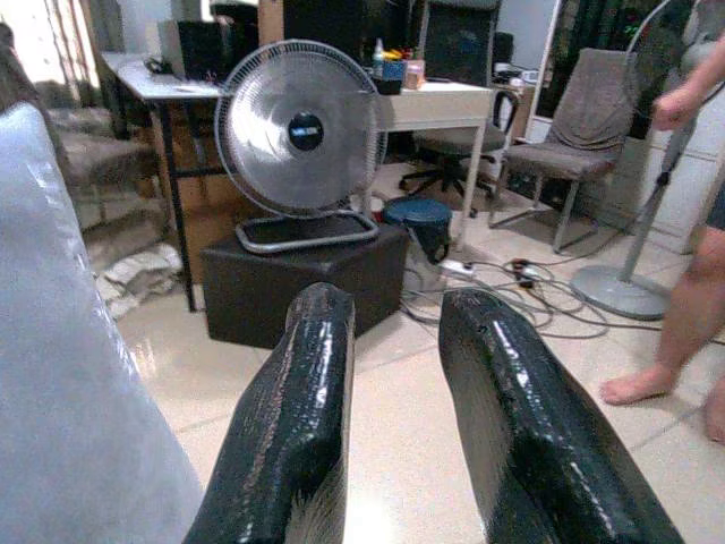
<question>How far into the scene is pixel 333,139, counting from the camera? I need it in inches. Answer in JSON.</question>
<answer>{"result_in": 44.4}</answer>
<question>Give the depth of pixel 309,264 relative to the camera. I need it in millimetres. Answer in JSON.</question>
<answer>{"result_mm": 1116}</answer>
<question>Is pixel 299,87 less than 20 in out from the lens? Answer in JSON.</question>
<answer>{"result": false}</answer>
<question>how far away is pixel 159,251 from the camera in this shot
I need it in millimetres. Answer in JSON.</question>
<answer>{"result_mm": 1517}</answer>
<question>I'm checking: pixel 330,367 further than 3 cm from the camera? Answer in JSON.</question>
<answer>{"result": true}</answer>
